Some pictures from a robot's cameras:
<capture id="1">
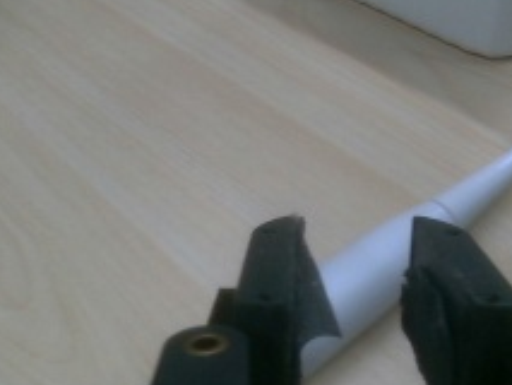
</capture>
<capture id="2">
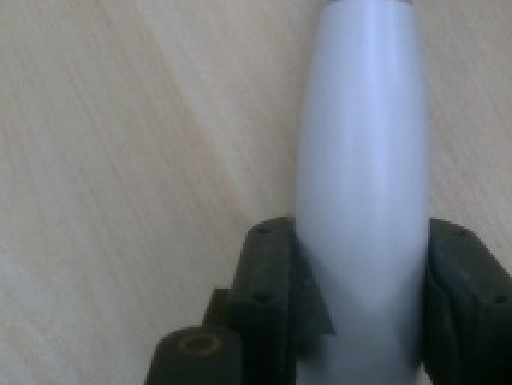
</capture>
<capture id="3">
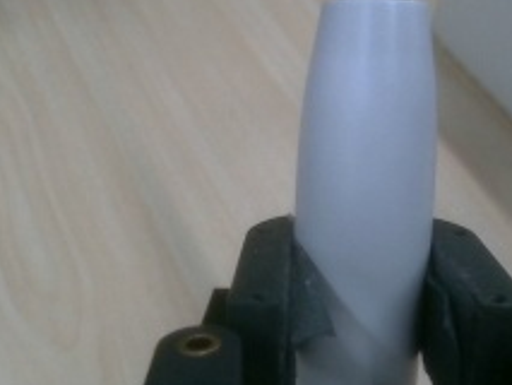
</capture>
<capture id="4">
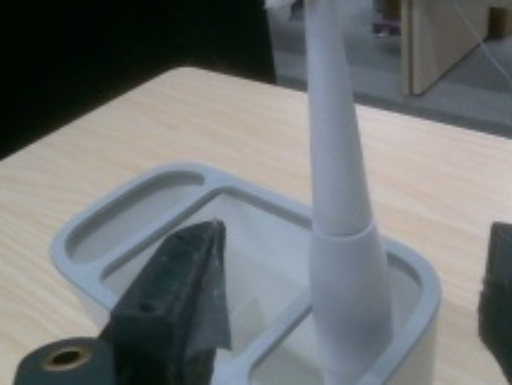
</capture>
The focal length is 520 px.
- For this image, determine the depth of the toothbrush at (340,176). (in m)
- It's 0.121 metres away.
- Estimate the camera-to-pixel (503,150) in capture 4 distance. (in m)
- Roughly 0.394 metres from the viewpoint.
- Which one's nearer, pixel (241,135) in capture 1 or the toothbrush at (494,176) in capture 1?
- The toothbrush at (494,176) in capture 1 is closest.
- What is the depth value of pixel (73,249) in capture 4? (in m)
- Looks like 0.215 metres.
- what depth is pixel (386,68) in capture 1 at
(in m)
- Pixel (386,68) in capture 1 sits about 0.242 metres away.
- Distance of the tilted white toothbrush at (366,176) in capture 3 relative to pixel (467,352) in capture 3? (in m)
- They're about 0.030 metres apart.
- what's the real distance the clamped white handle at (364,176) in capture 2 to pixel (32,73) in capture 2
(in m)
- That's roughly 0.082 metres.
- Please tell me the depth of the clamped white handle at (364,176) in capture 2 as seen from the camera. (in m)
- About 0.085 metres.
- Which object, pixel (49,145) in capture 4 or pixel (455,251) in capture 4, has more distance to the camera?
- I'd go with pixel (49,145) in capture 4.
